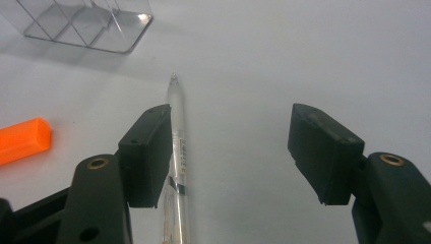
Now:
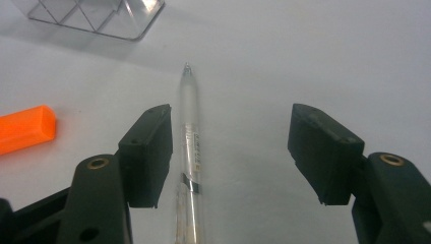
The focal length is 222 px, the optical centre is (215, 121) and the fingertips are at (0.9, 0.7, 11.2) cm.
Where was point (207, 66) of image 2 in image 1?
[194, 75]
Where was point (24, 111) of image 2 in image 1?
[21, 123]
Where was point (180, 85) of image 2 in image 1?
[167, 94]
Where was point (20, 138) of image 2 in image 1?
[17, 149]
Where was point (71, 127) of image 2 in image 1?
[65, 137]
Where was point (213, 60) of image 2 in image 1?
[200, 69]
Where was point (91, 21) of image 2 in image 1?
[84, 37]
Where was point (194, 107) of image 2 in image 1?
[181, 114]
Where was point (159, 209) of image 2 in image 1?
[155, 210]
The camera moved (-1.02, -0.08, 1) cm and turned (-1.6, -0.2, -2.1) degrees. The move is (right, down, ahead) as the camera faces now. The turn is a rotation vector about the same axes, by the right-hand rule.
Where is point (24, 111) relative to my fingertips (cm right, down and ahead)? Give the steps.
Same point in image 1: (21, 123)
Lens distortion: small
With the camera's turn undone = (21, 123) rotated by (1.6, 0.2, 2.1) degrees = (22, 110)
Shift in x = 22 - 24 = -2 px, too small to triangulate
Depth ≈ 14.3 cm
Right of the camera = (x - centre x) * depth / focal length = (24 - 215) * 14.3 / 222 = -12.3 cm
Down from the camera = (y - centre y) * depth / focal length = (111 - 121) * 14.3 / 222 = -0.6 cm
Offset = (right, down, depth) - fingertips = (-12.3, -0.6, 14.3) - (0.9, 0.7, 11.2) = (-13.2, -1.3, 3.1) cm
If I closed now, would that point be between the fingertips? no
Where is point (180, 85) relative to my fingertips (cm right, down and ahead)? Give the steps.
Same point in image 1: (167, 94)
Lens distortion: small
With the camera's turn undone = (167, 94) rotated by (1.6, 0.2, 2.1) degrees = (169, 86)
Shift in x = 169 - 180 = -11 px
Pixels from centre = 169 - 215 = -46 px
Depth = (focal length * move right - pixels from centre * move ahead) / shift = (222 * (-1.02) - (-46) * 1) / (-11) = (-226.44 - (-46)) / (-11) = -180.44 / (-11) = 16.4 cm
Right of the camera = (x - centre x) * depth / focal length = (180 - 215) * 16.4 / 222 = -2.6 cm
Down from the camera = (y - centre y) * depth / focal length = (85 - 121) * 16.4 / 222 = -2.7 cm
Offset = (right, down, depth) - fingertips = (-2.6, -2.7, 16.4) - (0.9, 0.7, 11.2) = (-3.5, -3.4, 5.2) cm
If I closed now, would that point be between the fingertips? no
